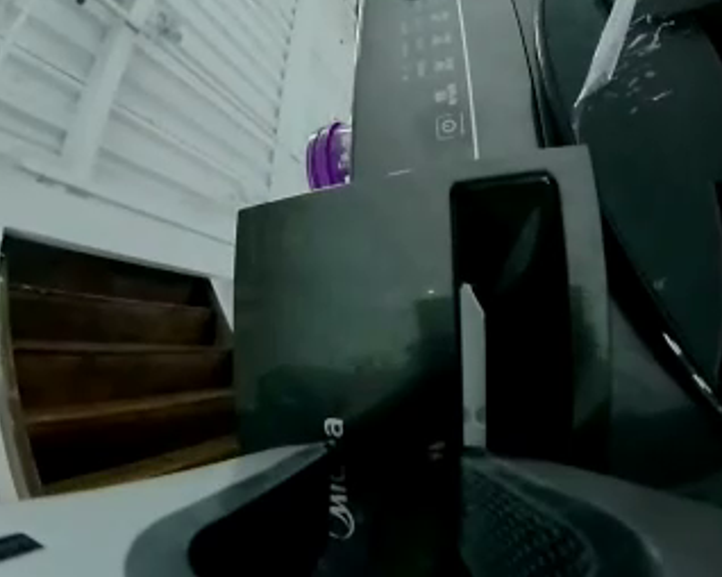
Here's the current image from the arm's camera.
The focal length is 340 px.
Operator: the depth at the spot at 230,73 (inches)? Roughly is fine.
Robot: Looks like 97 inches.
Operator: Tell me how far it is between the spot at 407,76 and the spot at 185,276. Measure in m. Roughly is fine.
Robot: Roughly 2.18 metres in a straight line.
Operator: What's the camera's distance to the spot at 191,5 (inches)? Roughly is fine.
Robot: Its depth is about 79 inches.
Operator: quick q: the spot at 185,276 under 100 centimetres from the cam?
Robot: No
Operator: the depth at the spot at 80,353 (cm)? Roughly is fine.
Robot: Approximately 119 centimetres.
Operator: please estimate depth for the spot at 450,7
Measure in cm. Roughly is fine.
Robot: The camera is 22 centimetres from the spot at 450,7.
